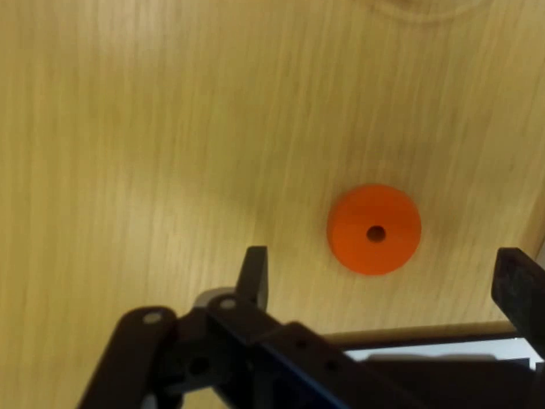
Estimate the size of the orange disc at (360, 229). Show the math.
True span: about 3.6 cm
Endpoints: (327, 229), (420, 229)
Apparent span = 420 - 327 = 93 px
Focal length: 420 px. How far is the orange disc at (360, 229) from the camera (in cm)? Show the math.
Depth = focal length * true span / apparent span = 420 * 3.6 / 93 = 16.3 cm
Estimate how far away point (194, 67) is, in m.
0.155
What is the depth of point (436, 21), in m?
0.152
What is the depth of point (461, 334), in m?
0.186
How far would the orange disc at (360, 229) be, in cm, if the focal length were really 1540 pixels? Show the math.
Depth = focal length * true span / apparent span = 1540 * 3.6 / 93 = 59.6 cm
